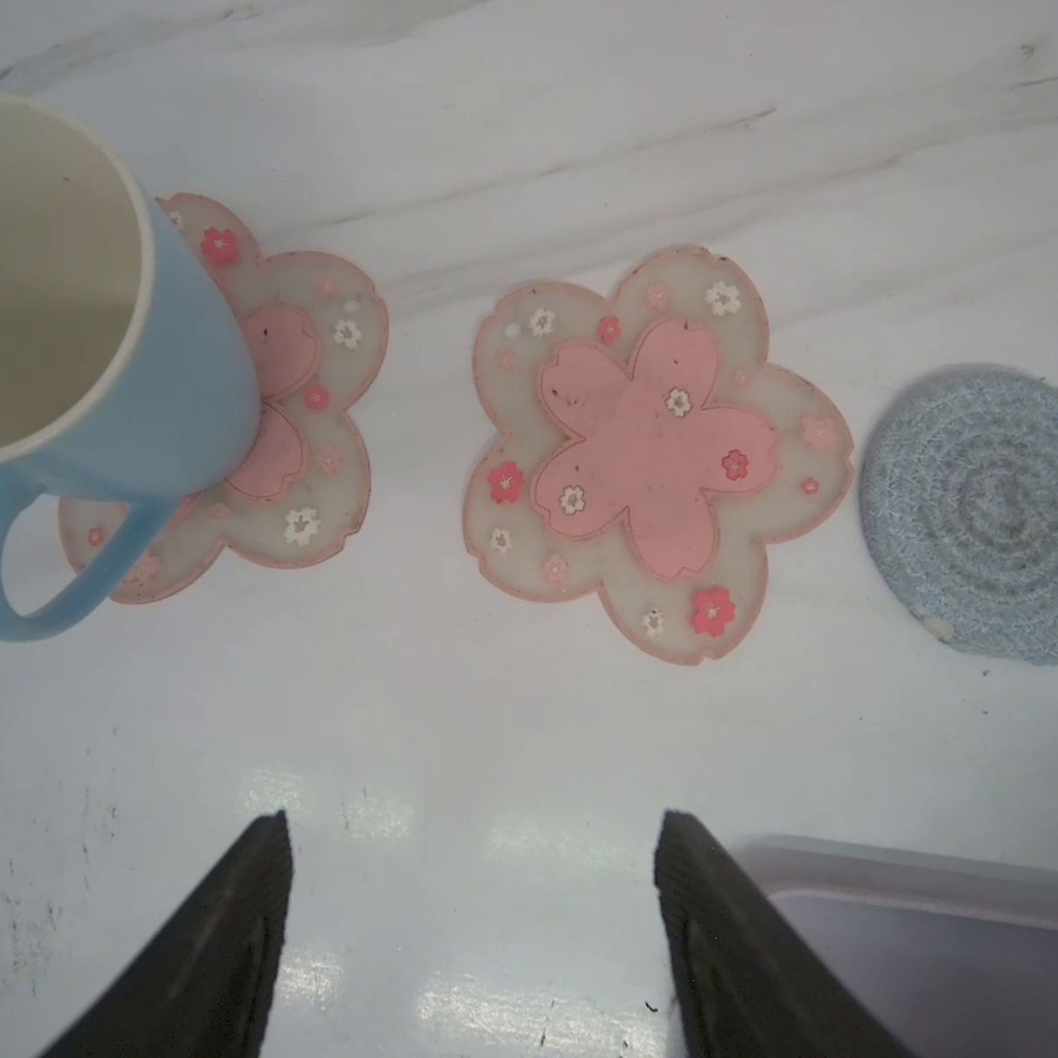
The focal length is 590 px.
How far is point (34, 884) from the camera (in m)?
0.215
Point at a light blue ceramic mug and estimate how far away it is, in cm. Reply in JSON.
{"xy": [5, 317], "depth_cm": 17.8}
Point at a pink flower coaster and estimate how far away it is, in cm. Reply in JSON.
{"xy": [670, 457], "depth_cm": 23.4}
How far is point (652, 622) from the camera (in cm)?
22.6
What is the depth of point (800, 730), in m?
0.223
